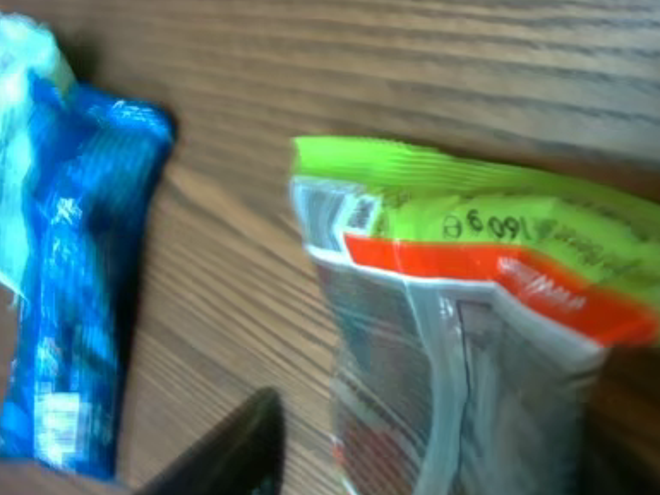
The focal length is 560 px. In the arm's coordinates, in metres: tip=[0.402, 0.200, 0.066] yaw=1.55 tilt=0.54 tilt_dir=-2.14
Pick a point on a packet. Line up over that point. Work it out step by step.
Packet: pixel (498, 304)
Spot straight below the gripper: (525, 300)
Error right in the image ≈ 0.005 m, after correcting for the viewing angle (in raw pixels, the point is left of the landing spot)
Error up in the image ≈ 0.011 m
Image right, in the arm's axes = (cos(yaw), sin(yaw)) = (cos(1.55), sin(1.55)) = (0.021, 1.000)
Image up, in the arm's axes = (-sin(yaw), cos(yaw)) = (-1.000, 0.021)
Move = error right × image right + error up × image up = 0.005 × (0.021, 1.000) + 0.011 × (-1.000, 0.021) = (-0.011, 0.005) m
New position = tip + move = (0.402, 0.200) + (-0.011, 0.005) = (0.391, 0.205) m
Distance to move = √((-0.011)² + 0.005²) = 0.012 m
Already lined up (within 0.02 m)? 0.012 < 0.02, so yes
